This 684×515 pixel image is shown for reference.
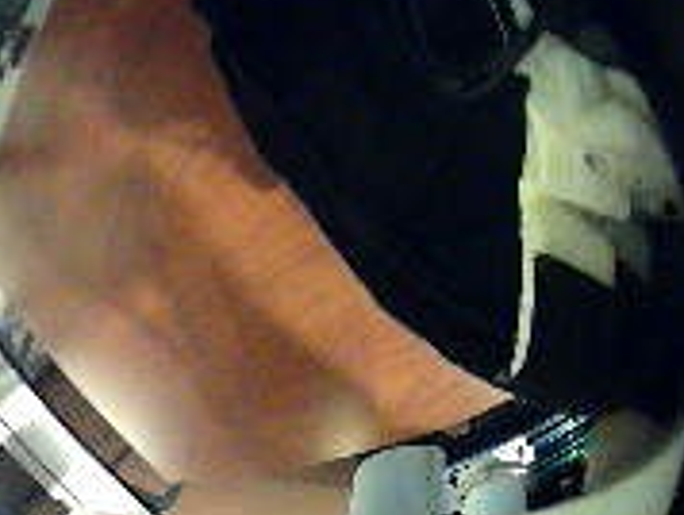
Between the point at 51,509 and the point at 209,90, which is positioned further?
the point at 51,509

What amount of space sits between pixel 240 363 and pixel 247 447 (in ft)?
0.476

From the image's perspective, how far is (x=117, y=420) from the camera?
335 millimetres

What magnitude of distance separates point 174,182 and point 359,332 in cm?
20.8

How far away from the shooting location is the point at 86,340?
0.285 m

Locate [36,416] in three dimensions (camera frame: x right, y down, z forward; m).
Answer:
(-0.827, 0.445, 0.405)

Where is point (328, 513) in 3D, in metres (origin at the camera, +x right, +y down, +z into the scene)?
(0.099, 1.545, 1.448)

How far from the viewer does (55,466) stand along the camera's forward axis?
1.686 feet

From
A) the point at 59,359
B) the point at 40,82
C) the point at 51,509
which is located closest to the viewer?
the point at 40,82

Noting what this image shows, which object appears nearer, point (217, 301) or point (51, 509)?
point (217, 301)

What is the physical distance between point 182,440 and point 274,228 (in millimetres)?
351

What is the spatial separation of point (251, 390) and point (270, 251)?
0.525 feet

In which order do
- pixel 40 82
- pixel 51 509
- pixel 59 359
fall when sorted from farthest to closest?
pixel 51 509 > pixel 59 359 > pixel 40 82

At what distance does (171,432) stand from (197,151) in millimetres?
393

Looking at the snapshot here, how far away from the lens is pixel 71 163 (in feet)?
0.708

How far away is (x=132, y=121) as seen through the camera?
8.21 inches

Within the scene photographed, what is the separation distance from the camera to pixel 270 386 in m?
0.282

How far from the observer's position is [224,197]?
9.07 inches

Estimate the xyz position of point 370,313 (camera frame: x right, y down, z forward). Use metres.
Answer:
(0.025, 0.045, 0.253)

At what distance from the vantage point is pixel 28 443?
50.4 centimetres

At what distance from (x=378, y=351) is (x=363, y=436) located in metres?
0.110

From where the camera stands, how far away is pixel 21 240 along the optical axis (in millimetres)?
240
